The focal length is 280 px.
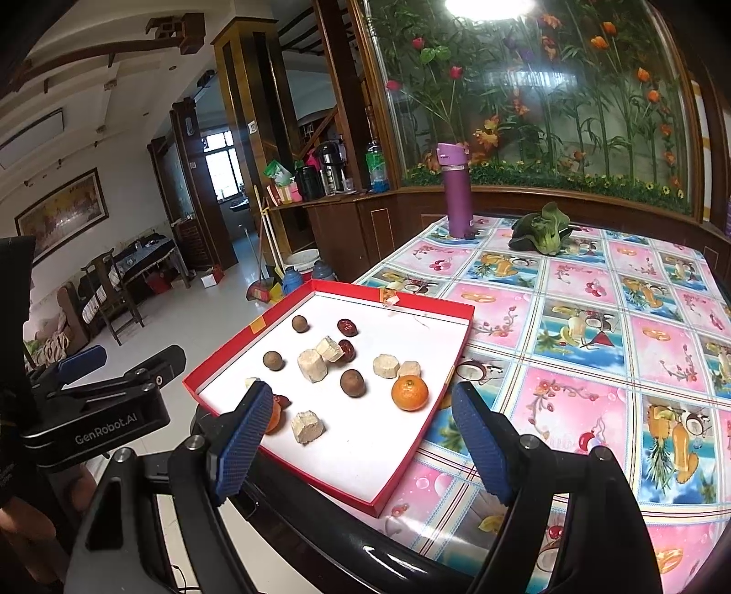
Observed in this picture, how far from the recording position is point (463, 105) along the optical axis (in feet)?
3.453

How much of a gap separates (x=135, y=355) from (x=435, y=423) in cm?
270.4

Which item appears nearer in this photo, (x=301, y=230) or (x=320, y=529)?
(x=320, y=529)

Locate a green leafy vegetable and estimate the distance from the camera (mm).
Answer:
(543, 228), 417 mm

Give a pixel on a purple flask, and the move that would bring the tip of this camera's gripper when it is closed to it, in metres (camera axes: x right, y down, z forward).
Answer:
(454,191), offset (0.198, -0.289, 0.417)

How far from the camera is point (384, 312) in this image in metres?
0.375

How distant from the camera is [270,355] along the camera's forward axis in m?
0.299

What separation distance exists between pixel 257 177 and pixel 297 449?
2.236 metres

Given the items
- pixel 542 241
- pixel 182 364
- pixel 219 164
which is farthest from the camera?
pixel 219 164

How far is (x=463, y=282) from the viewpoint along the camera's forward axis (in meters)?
0.423

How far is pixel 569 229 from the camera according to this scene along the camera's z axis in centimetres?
42.7

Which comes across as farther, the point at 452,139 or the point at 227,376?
the point at 452,139

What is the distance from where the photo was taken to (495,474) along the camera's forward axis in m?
0.068

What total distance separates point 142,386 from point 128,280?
349.4cm

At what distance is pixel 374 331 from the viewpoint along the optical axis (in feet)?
1.130

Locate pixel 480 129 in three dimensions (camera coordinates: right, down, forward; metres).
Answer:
(0.575, -0.872, 1.073)

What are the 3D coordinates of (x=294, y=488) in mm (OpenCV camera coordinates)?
(-54, 142, 186)

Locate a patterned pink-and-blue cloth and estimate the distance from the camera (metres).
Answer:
(595,347), 0.240 metres

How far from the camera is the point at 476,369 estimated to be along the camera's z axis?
26.6 cm

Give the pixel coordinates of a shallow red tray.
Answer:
[401,461]

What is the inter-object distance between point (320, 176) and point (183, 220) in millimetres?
2904
